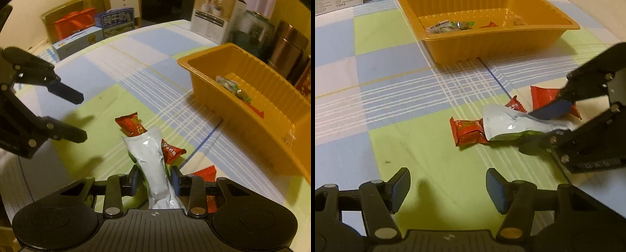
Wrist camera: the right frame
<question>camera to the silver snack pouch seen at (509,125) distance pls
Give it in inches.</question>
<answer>8.5 in</answer>
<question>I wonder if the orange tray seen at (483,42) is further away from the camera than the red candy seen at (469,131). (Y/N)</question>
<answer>Y</answer>
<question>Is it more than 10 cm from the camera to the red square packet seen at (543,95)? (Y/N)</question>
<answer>Y</answer>
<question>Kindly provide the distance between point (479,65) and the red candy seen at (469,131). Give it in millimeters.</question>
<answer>130 mm</answer>
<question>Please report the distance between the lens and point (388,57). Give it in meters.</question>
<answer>0.286 m</answer>
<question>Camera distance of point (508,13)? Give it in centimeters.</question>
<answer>41.8 cm</answer>
